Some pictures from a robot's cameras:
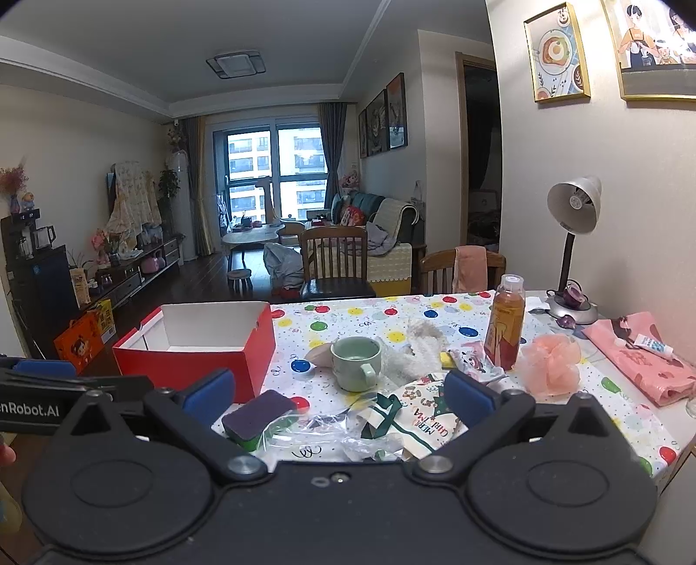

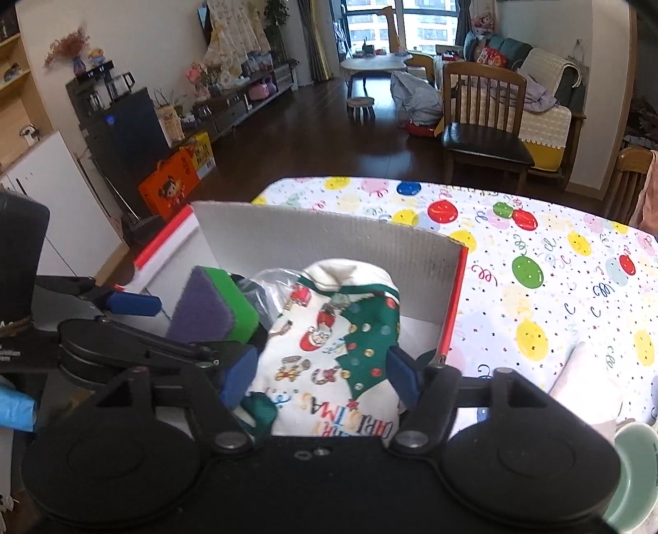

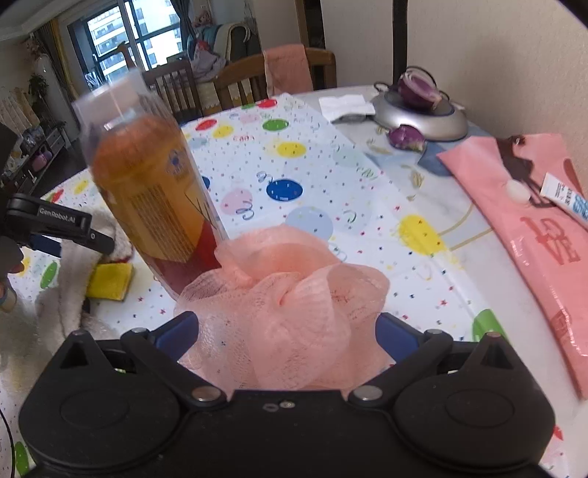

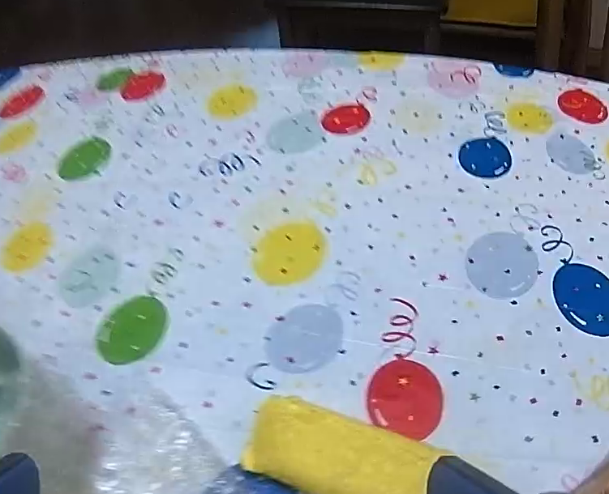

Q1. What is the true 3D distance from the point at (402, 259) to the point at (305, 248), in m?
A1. 0.055

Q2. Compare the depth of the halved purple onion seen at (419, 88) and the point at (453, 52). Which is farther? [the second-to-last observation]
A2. point at (453, 52)

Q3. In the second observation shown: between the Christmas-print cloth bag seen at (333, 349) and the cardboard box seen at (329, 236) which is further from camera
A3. cardboard box

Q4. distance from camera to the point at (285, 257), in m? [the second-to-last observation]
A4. 0.147

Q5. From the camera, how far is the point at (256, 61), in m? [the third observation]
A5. 0.773

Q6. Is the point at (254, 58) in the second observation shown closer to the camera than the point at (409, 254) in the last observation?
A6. No

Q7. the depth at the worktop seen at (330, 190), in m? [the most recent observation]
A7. 0.375

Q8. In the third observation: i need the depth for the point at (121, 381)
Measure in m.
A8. 0.057

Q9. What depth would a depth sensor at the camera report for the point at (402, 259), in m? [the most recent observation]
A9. 0.332

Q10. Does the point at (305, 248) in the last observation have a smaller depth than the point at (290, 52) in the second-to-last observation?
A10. Yes

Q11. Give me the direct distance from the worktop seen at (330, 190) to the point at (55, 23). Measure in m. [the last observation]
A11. 2.615

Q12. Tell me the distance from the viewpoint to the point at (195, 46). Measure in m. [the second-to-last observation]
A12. 2.888

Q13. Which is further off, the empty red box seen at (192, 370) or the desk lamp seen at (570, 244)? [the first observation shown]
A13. desk lamp

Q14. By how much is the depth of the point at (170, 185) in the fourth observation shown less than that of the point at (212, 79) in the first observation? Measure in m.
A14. 2.843

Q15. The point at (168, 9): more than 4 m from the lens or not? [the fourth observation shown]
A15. No

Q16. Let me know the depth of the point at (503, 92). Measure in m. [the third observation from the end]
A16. 1.144

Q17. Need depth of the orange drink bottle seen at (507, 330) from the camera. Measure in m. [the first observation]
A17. 0.529

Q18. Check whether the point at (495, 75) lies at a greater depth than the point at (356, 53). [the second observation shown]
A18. No

